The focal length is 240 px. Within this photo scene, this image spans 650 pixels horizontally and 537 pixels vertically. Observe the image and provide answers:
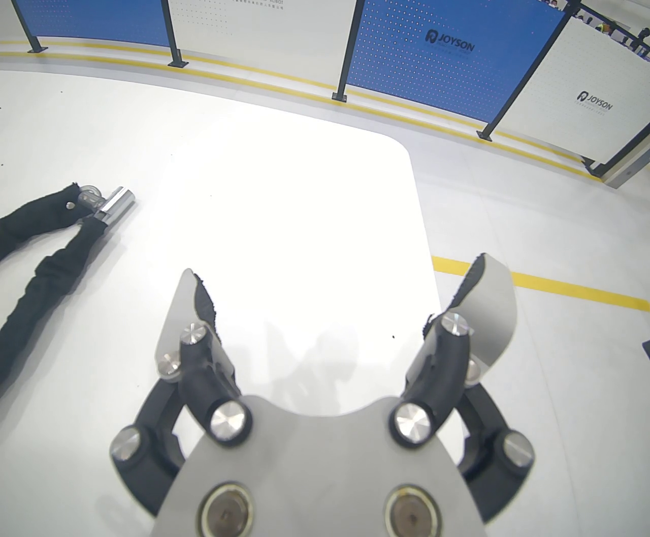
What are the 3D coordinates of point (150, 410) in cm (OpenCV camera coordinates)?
(-5.4, 4.7, 7.2)

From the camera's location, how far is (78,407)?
0.510ft

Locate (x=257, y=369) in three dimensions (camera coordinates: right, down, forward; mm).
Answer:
(-54, 89, 193)

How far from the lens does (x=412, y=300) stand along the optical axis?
25.6 cm

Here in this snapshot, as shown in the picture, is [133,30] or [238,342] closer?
[238,342]

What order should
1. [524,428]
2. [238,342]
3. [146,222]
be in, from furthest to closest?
[524,428] > [146,222] > [238,342]

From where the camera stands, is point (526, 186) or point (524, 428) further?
point (526, 186)

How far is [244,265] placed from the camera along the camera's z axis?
24.2 centimetres

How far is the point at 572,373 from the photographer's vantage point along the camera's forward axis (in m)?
1.094

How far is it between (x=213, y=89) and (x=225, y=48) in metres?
0.448

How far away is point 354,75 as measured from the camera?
2081mm

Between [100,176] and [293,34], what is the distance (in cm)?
234.7

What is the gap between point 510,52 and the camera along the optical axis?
1.743 metres

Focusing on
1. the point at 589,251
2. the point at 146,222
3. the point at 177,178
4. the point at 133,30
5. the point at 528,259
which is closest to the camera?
the point at 146,222

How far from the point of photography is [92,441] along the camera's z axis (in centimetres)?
14.7

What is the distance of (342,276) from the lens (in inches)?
10.09

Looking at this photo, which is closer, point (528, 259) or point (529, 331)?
point (529, 331)

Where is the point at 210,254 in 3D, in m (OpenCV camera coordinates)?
(-0.114, -0.005, 0.242)

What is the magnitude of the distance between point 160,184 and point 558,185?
2944 mm

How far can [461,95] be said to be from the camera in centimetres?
208.6

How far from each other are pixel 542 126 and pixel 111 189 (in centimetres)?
310.4

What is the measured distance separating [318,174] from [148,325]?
26.3 centimetres

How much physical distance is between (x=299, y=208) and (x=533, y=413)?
1348 mm
